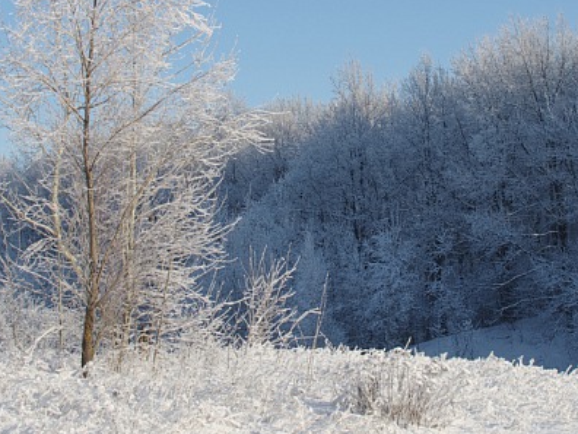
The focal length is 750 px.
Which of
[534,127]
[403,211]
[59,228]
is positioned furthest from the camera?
[403,211]

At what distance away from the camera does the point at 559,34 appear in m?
35.6

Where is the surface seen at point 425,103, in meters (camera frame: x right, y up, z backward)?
(7.64, 6.37, -41.04)

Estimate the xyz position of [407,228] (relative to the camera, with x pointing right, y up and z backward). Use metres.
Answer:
(6.30, -0.58, -39.31)

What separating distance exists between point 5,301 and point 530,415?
2192 centimetres

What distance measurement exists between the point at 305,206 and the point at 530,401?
114ft

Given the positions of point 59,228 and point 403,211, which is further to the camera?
point 403,211

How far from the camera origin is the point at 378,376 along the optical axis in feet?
26.7

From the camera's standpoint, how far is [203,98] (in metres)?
9.48

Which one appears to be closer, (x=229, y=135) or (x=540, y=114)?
(x=229, y=135)

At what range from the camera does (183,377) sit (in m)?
8.54

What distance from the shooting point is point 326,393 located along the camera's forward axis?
29.3 feet

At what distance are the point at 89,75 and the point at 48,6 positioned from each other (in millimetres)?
915

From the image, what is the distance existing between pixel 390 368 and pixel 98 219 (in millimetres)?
4256

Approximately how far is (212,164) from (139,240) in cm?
140

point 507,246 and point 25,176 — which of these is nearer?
point 25,176

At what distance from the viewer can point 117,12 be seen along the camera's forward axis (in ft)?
29.4

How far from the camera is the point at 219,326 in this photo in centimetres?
1237

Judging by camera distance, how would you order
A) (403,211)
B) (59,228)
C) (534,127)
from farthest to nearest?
(403,211), (534,127), (59,228)

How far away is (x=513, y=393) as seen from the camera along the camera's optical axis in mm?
9812

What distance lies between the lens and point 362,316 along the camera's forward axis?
121 ft

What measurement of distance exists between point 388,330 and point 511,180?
374 inches

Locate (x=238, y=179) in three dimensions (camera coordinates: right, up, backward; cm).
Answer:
(-355, 279, -5390)
